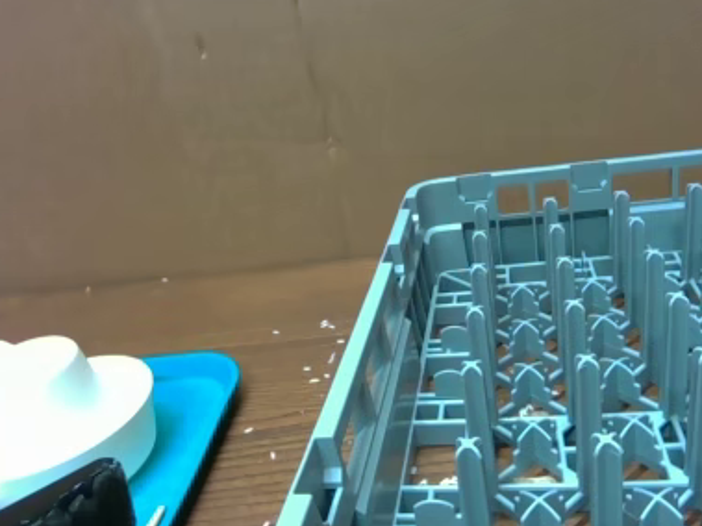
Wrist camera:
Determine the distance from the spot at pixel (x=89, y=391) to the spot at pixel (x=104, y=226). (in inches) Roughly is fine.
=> 14
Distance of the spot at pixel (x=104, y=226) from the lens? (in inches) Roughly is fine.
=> 27
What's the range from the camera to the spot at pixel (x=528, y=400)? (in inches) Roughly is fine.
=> 14
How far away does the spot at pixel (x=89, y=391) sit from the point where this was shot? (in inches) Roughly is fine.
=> 15
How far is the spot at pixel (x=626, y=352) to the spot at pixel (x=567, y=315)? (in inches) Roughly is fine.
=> 4
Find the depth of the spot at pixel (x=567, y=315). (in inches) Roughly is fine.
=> 12
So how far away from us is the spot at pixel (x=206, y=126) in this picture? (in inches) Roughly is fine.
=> 24
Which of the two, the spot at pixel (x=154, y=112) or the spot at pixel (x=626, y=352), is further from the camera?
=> spot at pixel (x=154, y=112)
